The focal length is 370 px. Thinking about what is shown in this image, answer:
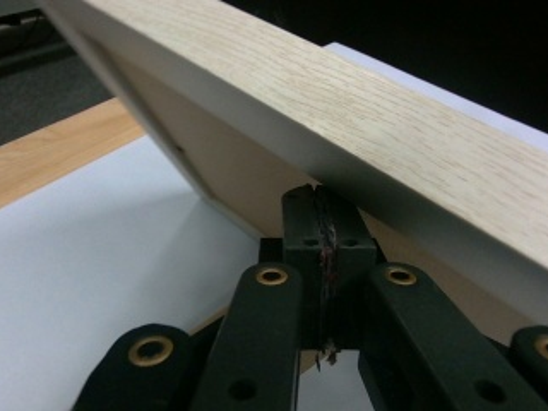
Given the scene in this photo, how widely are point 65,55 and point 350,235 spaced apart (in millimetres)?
1913

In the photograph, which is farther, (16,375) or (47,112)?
(47,112)

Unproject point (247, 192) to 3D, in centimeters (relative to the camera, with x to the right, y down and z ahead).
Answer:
(-1.6, -0.8, 22.2)

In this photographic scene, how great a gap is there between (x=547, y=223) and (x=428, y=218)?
25 millimetres

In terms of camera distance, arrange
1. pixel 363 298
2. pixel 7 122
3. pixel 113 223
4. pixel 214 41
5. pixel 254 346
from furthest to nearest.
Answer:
1. pixel 7 122
2. pixel 113 223
3. pixel 214 41
4. pixel 363 298
5. pixel 254 346

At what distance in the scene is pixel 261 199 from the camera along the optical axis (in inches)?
8.47

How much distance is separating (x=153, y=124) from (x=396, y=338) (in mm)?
205

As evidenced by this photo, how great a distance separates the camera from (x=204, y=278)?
257mm

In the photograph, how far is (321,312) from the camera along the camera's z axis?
83mm

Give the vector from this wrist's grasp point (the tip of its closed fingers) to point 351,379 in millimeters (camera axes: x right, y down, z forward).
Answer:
(35, 101, 107)

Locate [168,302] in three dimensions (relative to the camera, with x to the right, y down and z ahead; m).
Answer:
(-0.069, 0.063, 0.243)

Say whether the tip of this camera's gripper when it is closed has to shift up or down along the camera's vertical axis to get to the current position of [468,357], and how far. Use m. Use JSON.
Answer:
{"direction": "down", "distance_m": 0.020}

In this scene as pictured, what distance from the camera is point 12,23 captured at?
5.355 ft

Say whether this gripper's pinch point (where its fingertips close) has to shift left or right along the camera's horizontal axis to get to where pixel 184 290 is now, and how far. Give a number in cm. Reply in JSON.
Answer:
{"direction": "left", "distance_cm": 7.2}

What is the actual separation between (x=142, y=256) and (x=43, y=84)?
154.1 centimetres

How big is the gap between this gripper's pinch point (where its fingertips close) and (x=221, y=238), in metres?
0.178

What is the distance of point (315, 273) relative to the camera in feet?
0.266

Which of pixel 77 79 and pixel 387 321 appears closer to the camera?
pixel 387 321

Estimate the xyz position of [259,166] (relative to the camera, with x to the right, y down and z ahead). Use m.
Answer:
(-0.007, -0.018, 0.178)

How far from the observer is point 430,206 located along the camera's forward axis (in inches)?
3.65

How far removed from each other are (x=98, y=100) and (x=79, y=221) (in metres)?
1.333

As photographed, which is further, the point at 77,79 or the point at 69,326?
the point at 77,79

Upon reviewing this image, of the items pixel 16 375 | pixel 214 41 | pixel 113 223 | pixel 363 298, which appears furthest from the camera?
pixel 113 223

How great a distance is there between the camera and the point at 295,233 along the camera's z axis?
0.085 meters

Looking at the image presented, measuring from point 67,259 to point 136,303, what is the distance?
6.2 cm

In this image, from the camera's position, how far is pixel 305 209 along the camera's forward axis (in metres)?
0.096

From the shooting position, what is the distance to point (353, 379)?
0.716 feet
